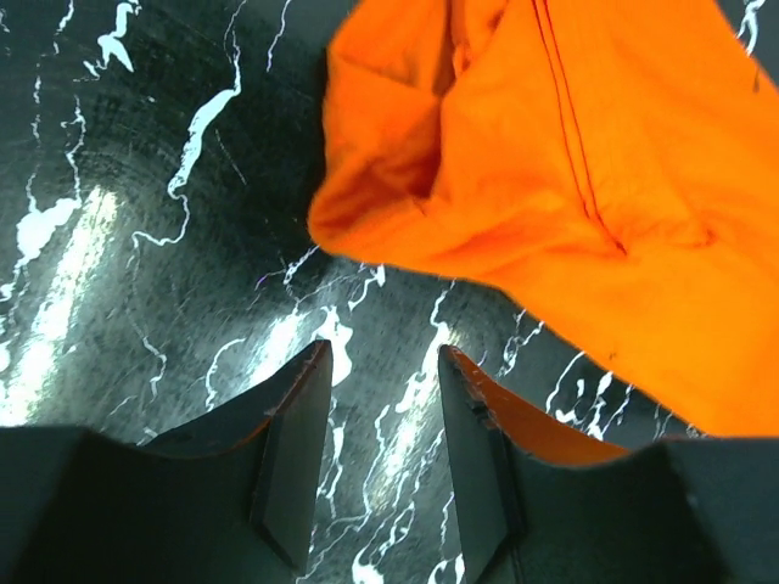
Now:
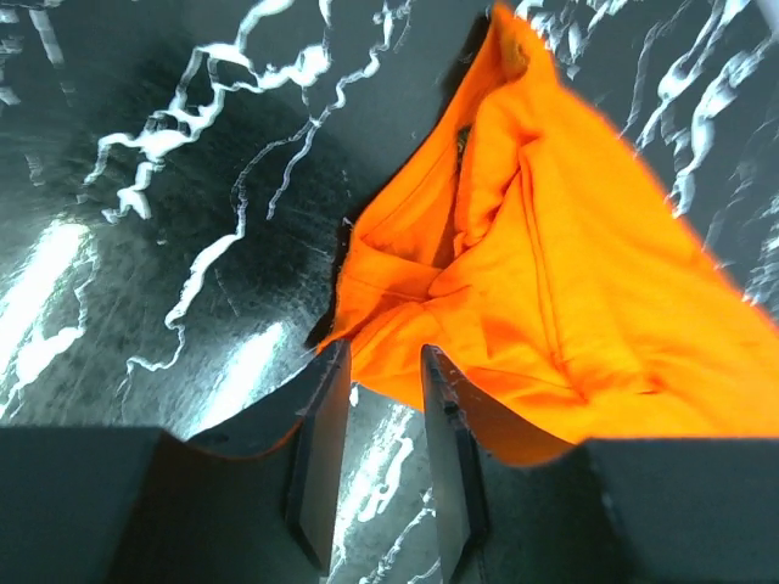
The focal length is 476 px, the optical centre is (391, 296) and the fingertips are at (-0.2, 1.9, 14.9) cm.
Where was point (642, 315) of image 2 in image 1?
[689, 151]
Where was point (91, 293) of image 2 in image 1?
[85, 159]
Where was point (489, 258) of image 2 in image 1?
[498, 78]
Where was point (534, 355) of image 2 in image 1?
[562, 202]
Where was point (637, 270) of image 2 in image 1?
[682, 99]
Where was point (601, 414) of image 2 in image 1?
[646, 272]
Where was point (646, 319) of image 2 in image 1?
[695, 156]
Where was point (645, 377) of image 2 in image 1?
[697, 227]
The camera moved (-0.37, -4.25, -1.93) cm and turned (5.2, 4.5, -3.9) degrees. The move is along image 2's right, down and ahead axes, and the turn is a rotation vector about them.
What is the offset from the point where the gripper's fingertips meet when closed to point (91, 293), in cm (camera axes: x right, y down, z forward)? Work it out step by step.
Match in image 1: (85, 159)
Lens distortion: small
Without the rotation = (85, 159) rotated by (-5.2, -4.5, 3.9) degrees = (47, 176)
Parallax in y = 176 - 293 = -117 px
Pixels from centre = 176 - 296 = -120 px
Depth = (focal length * move down - pixels from centre * move ahead) / parallax = (476 * (-4.25) - (-120) * (-1.93)) / (-117) = (-2023 - 231.6) / (-117) = -2254.6 / (-117) = 19.3 cm
Right of the camera = (x - centre x) * depth / focal length = (91 - 391) * 19.3 / 476 = -12.2 cm
Down from the camera = (y - centre y) * depth / focal length = (293 - 296) * 19.3 / 476 = -0.1 cm
Offset = (right, down, depth) - fingertips = (-12.2, -0.1, 19.3) - (-0.2, 1.9, 14.9) = (-12.0, -2.0, 4.4) cm
Would closing now pinch that exact spot? no
